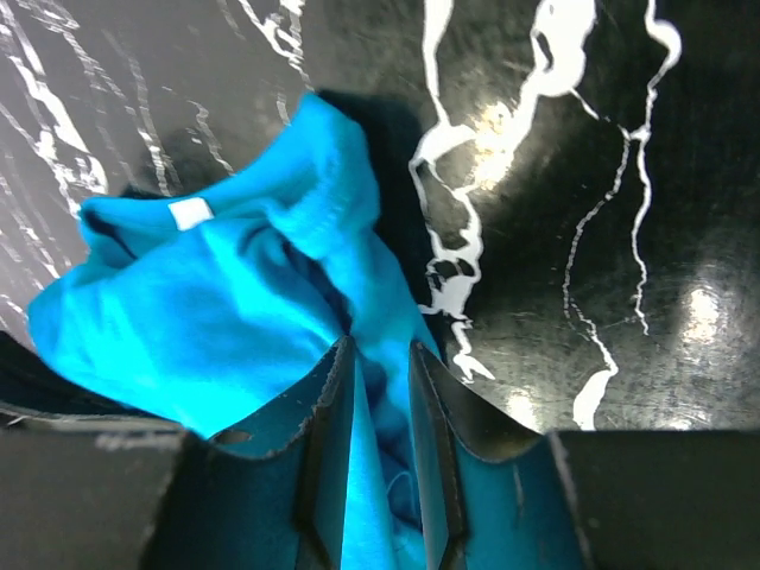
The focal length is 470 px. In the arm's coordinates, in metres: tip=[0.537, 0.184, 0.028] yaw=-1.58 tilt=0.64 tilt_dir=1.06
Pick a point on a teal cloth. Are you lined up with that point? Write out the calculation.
Teal cloth: pixel (188, 325)
Spot straight below the gripper: (379, 350)
Error right in the image ~ -0.069 m
Error up in the image ~ -0.006 m (as if seen from straight overhead; perspective puts the point's pixel above the landing spot)
Image right, in the arm's axes = (cos(yaw), sin(yaw)) = (cos(-1.58), sin(-1.58)) = (-0.009, -1.000)
Image up, in the arm's axes = (-sin(yaw), cos(yaw)) = (1.000, -0.009)
Move = error right * image right + error up * image up = -0.069 * (-0.009, -1.000) + (-0.006) * (1.000, -0.009) = (-0.005, 0.069) m
Target = tip + move = (0.537, 0.184) + (-0.005, 0.069) = (0.532, 0.253) m
Length of the move = sqrt((-0.005)**2 + 0.069**2) = 0.069 m
Lined up (within 0.02 m)? 0.069 >= 0.02, so no
